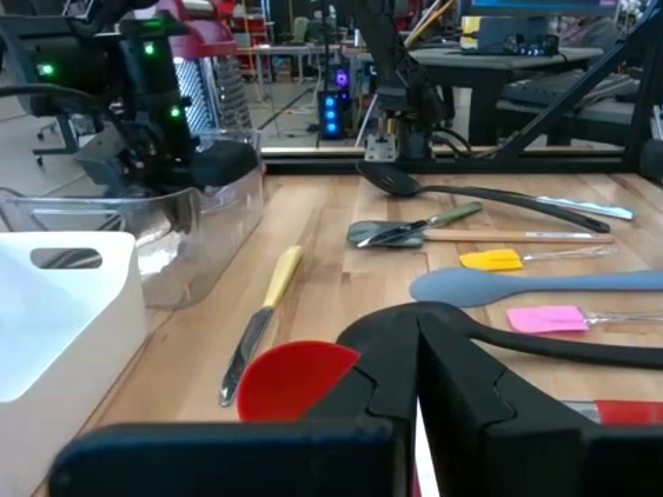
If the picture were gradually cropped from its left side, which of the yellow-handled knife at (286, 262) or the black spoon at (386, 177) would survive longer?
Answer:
The black spoon
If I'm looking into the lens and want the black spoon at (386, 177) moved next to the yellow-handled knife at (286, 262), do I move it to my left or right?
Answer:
Right
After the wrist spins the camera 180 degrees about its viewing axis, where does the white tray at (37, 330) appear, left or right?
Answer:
Right
